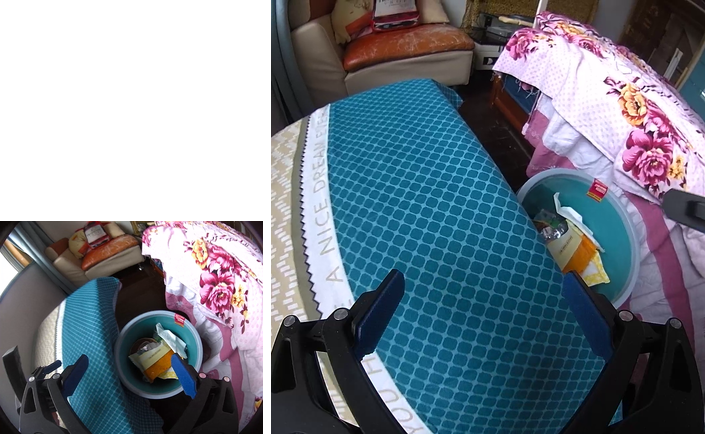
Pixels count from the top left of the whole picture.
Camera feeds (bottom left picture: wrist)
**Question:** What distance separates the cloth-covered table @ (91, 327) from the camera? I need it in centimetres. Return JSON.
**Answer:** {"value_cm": 27.1}

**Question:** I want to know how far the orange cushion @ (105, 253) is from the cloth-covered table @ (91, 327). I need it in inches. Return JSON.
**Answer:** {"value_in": 35.7}

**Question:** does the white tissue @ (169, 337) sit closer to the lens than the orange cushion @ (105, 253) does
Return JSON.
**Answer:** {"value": true}

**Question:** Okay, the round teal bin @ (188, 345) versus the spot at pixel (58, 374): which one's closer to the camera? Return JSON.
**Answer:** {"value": "spot at pixel (58, 374)"}

